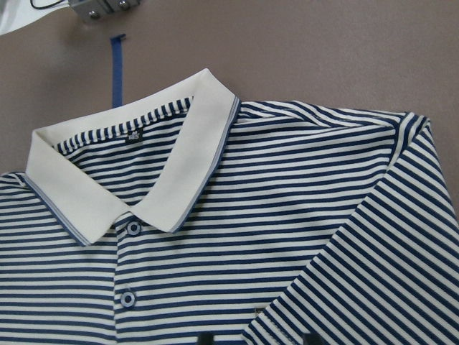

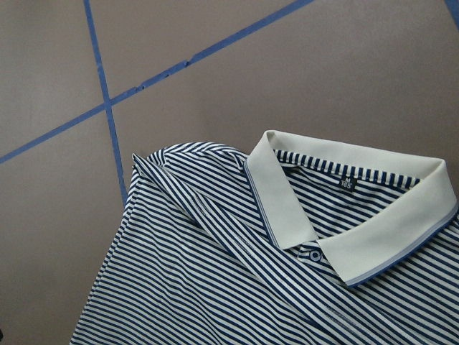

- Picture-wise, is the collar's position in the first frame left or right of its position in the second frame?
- Left
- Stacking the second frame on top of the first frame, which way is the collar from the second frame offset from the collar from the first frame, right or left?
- Right
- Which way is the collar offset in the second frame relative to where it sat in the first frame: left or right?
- Right
